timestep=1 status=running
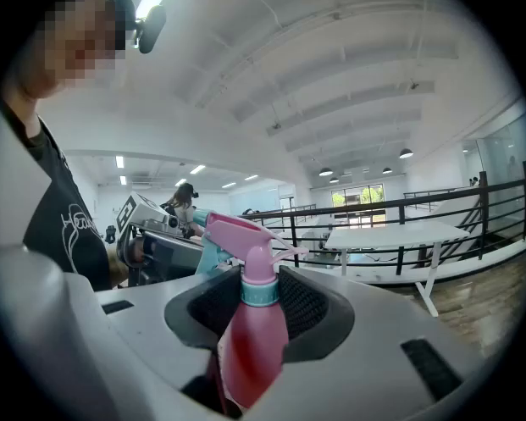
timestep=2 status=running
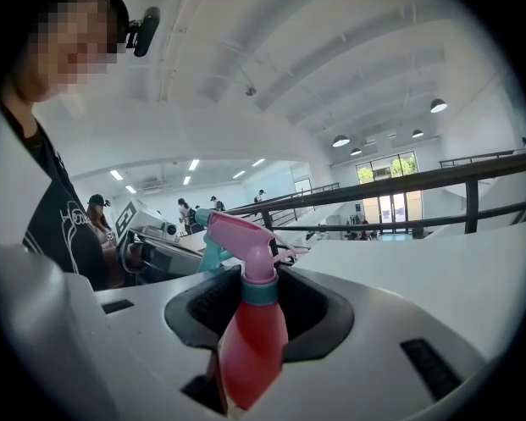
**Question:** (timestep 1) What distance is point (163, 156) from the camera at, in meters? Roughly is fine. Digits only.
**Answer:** 1.9

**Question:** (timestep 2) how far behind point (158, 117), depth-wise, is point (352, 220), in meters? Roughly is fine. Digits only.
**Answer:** 5.3

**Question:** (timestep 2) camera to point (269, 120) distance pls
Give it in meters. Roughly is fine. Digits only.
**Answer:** 3.7

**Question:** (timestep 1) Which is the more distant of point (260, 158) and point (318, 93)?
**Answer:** point (260, 158)

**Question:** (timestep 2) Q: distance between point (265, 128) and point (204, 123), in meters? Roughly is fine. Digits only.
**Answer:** 1.9

